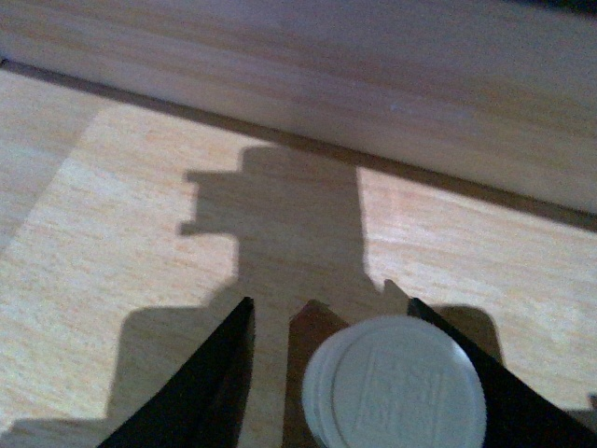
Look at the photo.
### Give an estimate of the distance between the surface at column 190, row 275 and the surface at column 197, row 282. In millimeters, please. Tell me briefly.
roughly 3 millimetres

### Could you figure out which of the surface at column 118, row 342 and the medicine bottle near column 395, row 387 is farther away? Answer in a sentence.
I'd go with the surface at column 118, row 342.

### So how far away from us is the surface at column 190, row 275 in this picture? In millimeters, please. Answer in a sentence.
I'd estimate 122 millimetres.

